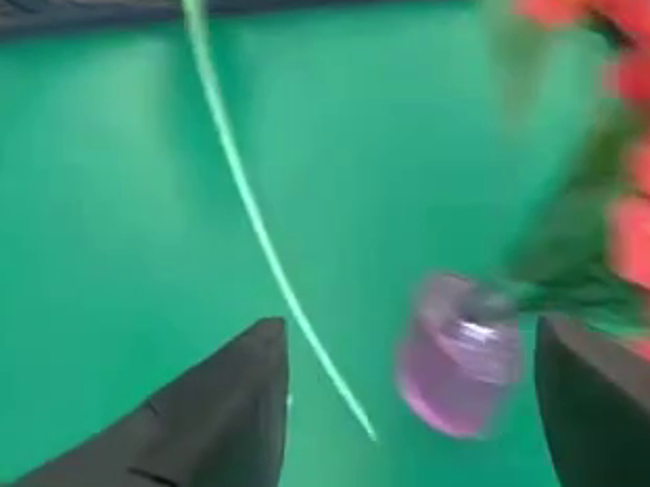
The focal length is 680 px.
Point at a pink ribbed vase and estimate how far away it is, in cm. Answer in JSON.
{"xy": [456, 360], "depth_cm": 33.1}
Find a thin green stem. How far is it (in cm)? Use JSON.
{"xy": [243, 178], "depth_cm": 47.7}
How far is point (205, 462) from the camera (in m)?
0.065
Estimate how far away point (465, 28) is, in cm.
62.6
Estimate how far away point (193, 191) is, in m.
0.465
